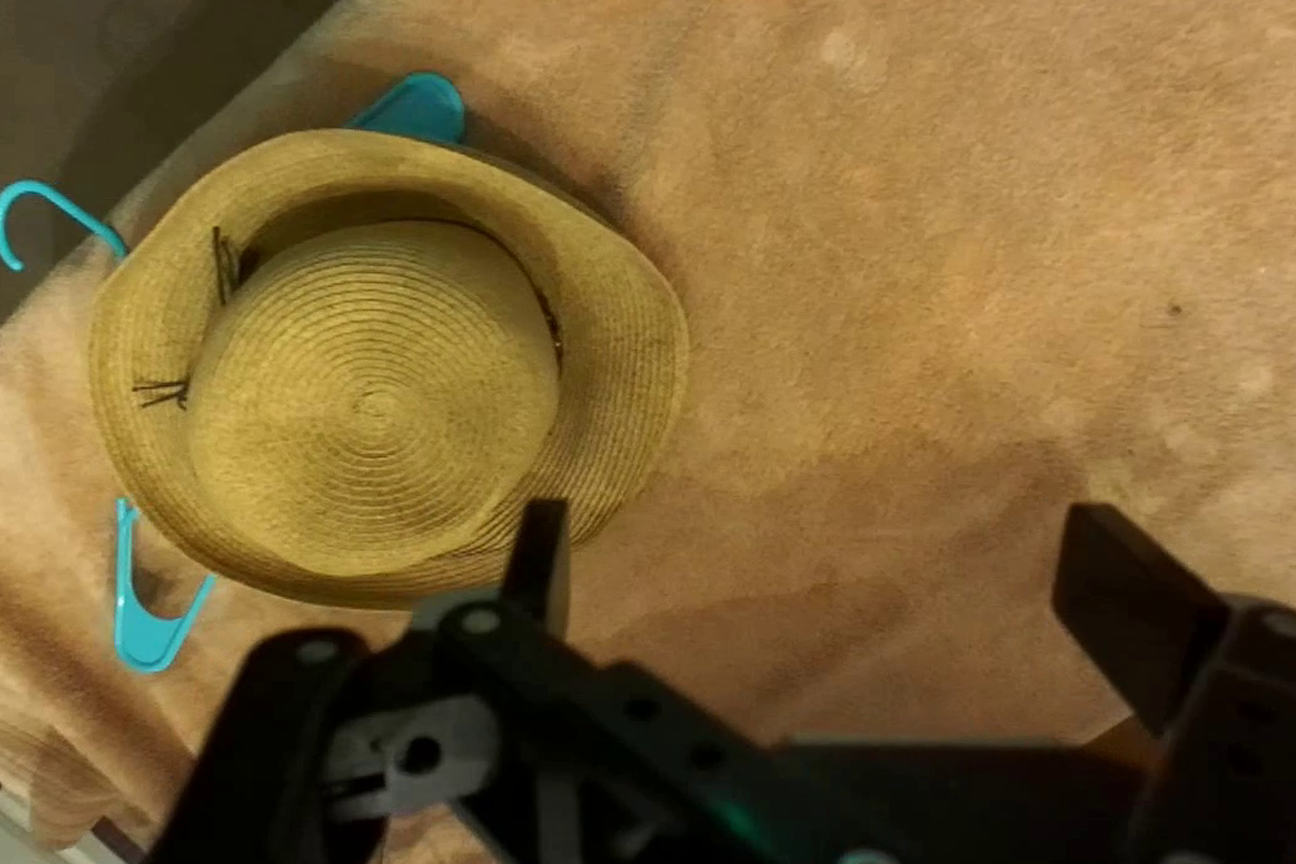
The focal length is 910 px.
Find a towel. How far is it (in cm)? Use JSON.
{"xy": [1025, 213], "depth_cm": 47.6}
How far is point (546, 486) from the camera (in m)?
0.537
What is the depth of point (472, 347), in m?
0.423
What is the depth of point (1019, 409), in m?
0.515
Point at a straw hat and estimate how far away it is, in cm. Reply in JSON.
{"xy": [390, 335], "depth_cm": 41.3}
